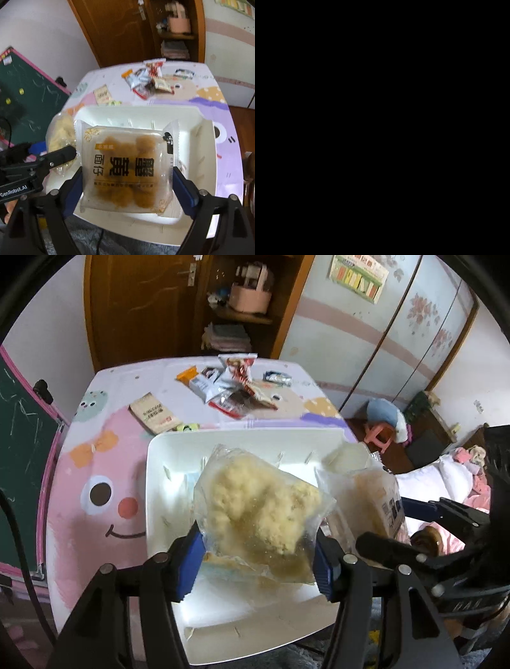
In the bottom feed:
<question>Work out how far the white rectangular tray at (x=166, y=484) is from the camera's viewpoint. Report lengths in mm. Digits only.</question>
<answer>261</answer>
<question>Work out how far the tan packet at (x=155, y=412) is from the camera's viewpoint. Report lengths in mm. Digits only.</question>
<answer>322</answer>
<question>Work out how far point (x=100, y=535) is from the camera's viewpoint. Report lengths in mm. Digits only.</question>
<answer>201</answer>
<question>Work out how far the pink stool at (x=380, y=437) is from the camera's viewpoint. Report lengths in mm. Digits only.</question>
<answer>1528</answer>
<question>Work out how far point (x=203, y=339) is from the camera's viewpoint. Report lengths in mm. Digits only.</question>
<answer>1134</answer>
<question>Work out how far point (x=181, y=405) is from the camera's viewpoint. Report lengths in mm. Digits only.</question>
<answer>365</answer>
